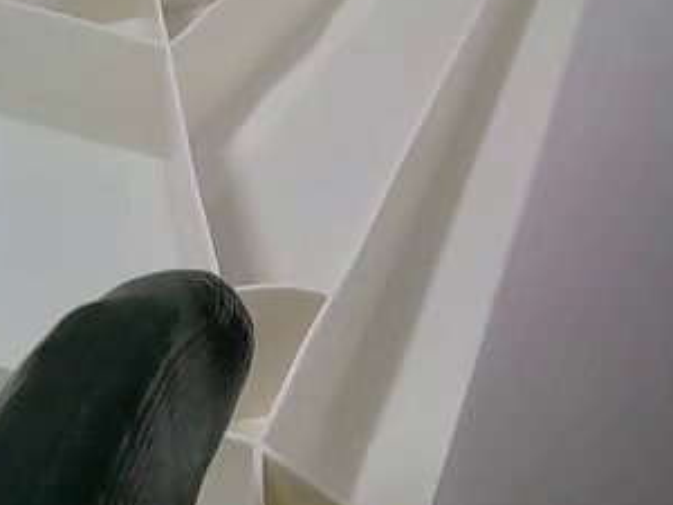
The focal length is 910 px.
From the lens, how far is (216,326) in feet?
0.302

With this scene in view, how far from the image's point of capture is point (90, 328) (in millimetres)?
78

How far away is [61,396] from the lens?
0.070 meters

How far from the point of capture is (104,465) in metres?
0.067
